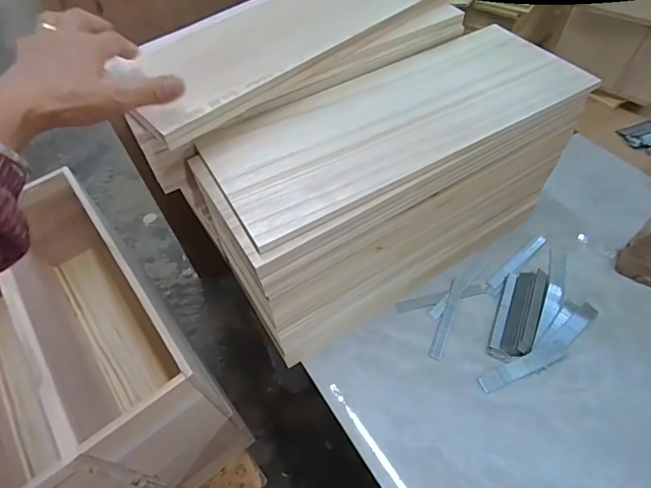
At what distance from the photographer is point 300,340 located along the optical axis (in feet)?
1.475

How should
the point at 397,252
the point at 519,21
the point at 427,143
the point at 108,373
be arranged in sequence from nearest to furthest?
the point at 427,143 < the point at 397,252 < the point at 108,373 < the point at 519,21

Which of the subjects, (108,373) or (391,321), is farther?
(108,373)

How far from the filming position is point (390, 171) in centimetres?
37.0

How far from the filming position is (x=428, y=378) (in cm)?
46.4

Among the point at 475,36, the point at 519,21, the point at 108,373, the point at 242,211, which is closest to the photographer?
the point at 242,211

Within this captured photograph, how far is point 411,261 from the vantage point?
0.470 m

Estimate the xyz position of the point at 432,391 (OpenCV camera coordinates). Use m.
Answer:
(0.119, 0.165, 0.456)

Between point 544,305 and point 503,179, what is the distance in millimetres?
170

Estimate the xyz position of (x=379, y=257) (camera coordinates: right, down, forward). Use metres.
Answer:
(0.056, 0.013, 0.417)

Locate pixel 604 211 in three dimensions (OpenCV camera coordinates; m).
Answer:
(0.399, -0.046, 0.583)

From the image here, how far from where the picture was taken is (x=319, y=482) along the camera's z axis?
1.020 metres

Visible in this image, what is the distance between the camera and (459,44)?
19.24 inches

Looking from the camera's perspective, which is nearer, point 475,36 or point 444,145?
point 444,145

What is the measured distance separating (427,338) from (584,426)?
17.8cm

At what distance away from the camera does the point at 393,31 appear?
0.457m

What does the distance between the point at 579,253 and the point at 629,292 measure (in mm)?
74

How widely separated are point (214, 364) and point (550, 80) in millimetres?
1082

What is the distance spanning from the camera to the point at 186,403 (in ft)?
1.423

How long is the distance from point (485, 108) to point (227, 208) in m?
0.274

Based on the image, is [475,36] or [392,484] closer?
[392,484]

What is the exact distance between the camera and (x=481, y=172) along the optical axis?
423mm

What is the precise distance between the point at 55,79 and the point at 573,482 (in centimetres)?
56.6
